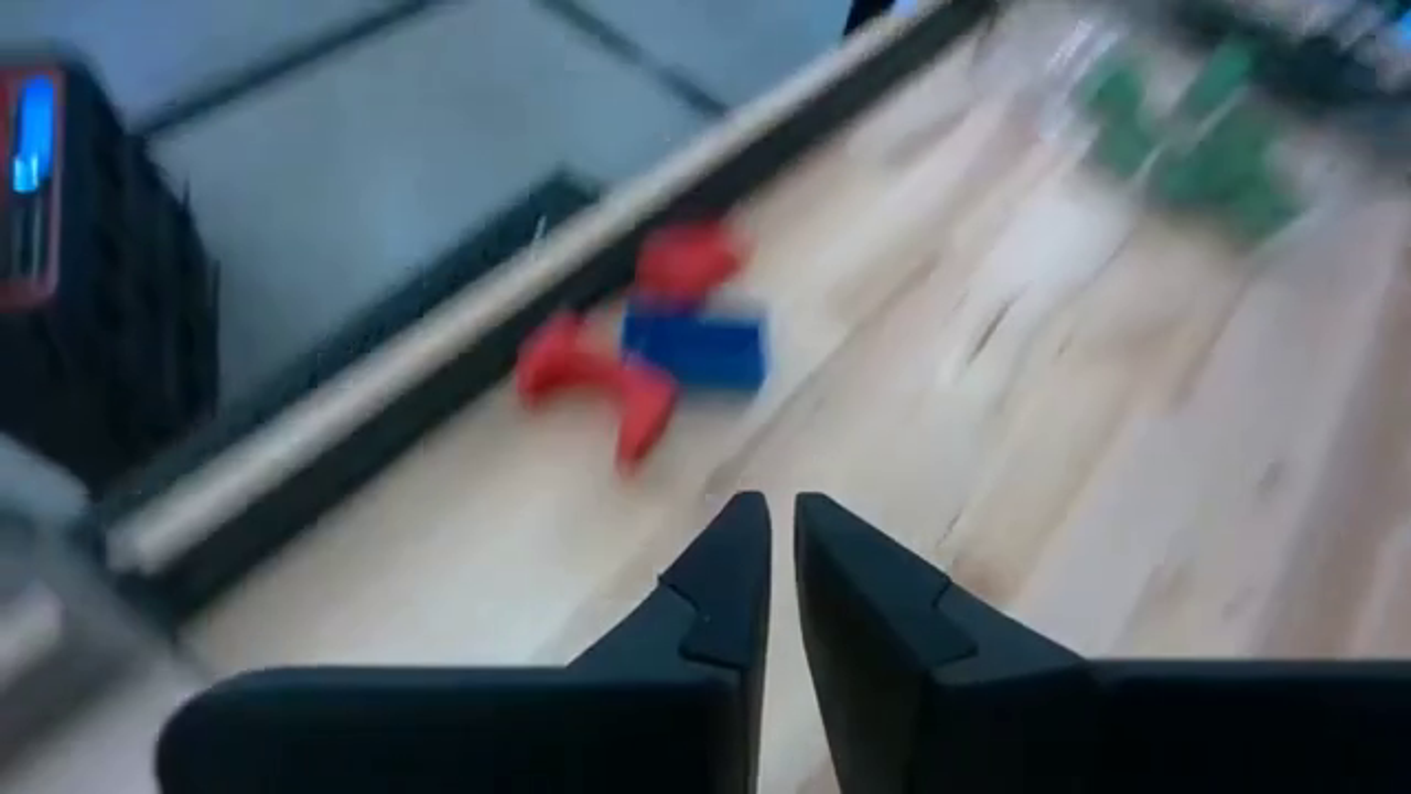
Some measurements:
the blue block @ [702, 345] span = 6.3 cm
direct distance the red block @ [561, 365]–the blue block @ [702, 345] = 6.4 cm
